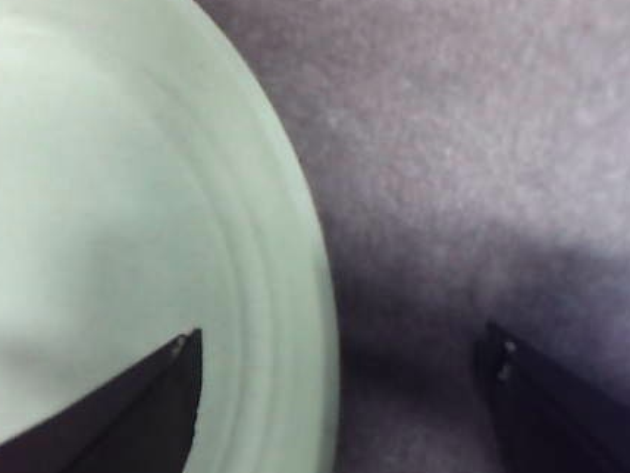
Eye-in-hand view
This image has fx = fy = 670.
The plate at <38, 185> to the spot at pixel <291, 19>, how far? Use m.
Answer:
The distance is about 0.076 m.
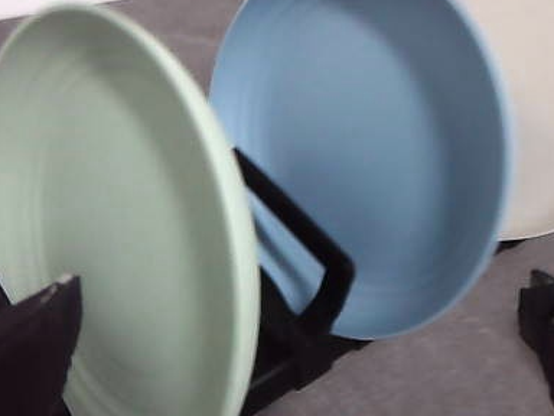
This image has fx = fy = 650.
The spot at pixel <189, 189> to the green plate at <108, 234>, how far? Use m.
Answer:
The distance is about 0.067 m.
